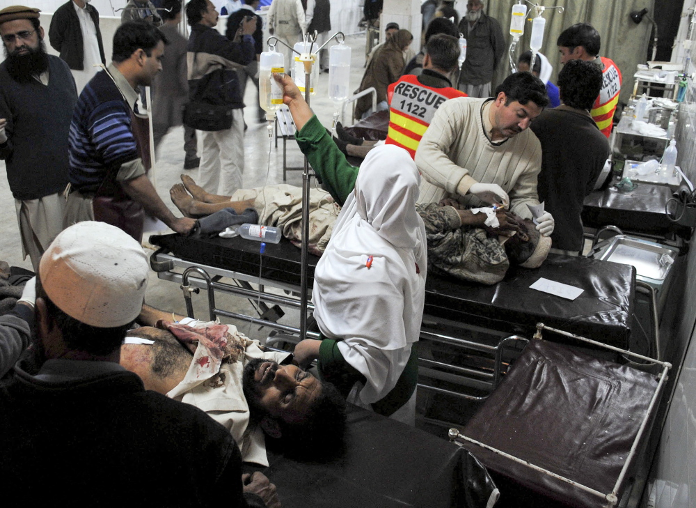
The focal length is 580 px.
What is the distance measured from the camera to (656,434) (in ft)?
9.33

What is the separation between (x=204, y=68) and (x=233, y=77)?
0.85ft

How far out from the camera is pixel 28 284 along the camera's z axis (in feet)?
6.16

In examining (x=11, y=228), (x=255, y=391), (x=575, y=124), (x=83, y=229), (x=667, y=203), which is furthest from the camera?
(x=11, y=228)

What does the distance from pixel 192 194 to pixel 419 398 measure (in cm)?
197

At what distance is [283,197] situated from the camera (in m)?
3.58

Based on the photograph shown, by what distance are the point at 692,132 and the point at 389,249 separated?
3.85m

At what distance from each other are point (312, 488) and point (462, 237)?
1616mm

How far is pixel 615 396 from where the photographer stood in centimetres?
222

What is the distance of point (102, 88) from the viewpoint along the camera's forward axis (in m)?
2.98

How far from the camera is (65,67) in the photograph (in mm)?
3627

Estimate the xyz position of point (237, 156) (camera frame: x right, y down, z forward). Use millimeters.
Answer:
(-1068, -943, 5602)

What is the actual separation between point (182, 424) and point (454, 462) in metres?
1.08

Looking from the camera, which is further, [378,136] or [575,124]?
[378,136]

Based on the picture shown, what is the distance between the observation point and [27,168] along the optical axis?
3533 mm

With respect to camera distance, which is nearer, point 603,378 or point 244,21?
point 603,378

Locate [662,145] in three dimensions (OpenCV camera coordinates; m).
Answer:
(3.10, -1.07, 5.71)

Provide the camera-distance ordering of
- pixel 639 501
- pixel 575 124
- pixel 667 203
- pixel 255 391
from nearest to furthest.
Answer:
1. pixel 255 391
2. pixel 639 501
3. pixel 575 124
4. pixel 667 203

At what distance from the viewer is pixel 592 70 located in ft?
10.8

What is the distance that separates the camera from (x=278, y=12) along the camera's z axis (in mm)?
8484

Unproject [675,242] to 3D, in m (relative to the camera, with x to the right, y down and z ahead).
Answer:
(2.27, -0.08, 4.00)

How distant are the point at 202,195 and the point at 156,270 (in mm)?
720

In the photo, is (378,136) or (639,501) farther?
(378,136)
